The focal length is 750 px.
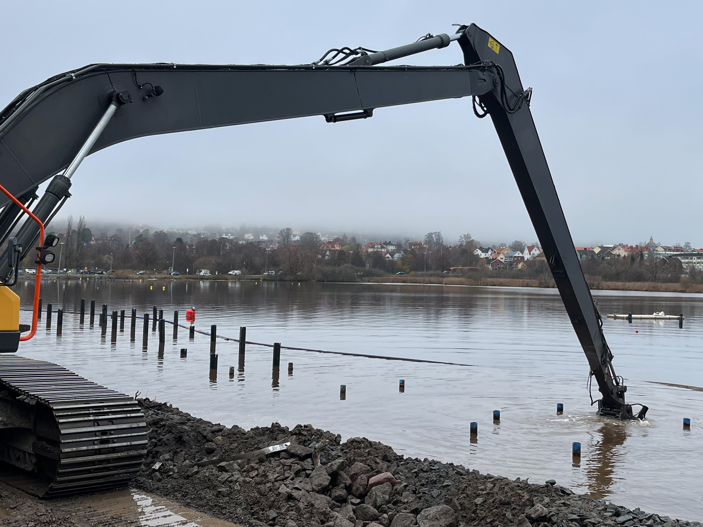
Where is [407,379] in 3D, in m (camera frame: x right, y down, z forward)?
(1.68, 3.40, 22.42)

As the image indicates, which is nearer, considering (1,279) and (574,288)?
(1,279)

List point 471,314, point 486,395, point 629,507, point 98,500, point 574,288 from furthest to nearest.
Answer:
point 471,314, point 486,395, point 574,288, point 629,507, point 98,500

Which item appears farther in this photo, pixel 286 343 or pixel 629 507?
pixel 286 343

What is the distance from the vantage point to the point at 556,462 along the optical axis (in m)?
12.8

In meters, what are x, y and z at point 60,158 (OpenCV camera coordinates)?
(-2.92, -1.07, 7.71)

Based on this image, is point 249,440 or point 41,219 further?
point 249,440

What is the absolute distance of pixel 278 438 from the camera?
10894 millimetres

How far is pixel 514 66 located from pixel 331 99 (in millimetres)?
5229

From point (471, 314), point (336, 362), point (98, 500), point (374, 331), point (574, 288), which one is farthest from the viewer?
point (471, 314)

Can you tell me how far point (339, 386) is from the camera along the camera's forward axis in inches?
820

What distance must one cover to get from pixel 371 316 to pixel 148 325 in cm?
1637

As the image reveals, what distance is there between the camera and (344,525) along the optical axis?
809 cm

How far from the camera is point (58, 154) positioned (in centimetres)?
769

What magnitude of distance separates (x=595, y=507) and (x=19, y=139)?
7.13m

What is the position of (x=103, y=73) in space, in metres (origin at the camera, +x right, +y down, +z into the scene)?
(-2.56, -1.98, 7.84)

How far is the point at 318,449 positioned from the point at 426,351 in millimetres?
20320

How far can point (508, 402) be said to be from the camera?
18880 millimetres

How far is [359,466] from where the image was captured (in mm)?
9647

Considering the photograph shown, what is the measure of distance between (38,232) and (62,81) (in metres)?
1.57

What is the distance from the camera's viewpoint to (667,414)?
17660 millimetres

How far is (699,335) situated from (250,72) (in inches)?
1482

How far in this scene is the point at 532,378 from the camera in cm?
2342
